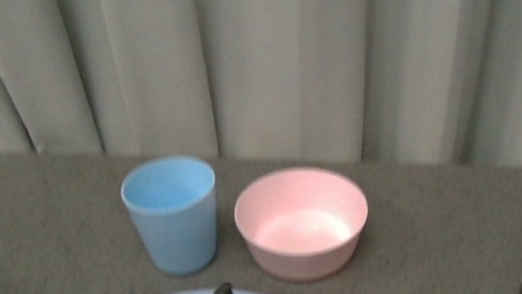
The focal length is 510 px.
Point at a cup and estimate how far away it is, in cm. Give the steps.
Location: (168, 194)
Endpoints: (167, 157), (170, 274)
Span in pixels = sqrt((170 - 167)^2 + (274 - 157)^2) = 117 px
Real span: about 10.3 cm
Depth = focal length * real span / span in pixels = 510 * 10.3 / 117 = 44.9 cm
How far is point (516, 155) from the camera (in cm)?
60.5
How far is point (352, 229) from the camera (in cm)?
46.9
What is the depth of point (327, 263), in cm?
43.4
